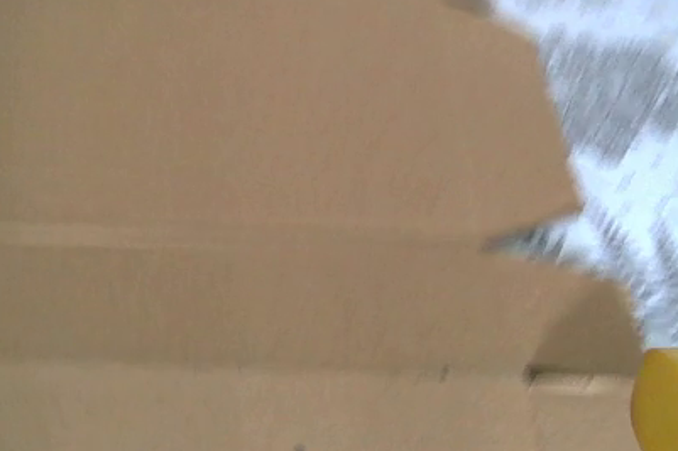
Looking at this photo, what's the depth of the cardboard at (196,203)?
A: 18.4 cm
B: 26.0 cm
B
Please report the left/right offset of the cardboard at (196,203) from the gripper.
A: 4.0 cm right
B: 4.0 cm left
B
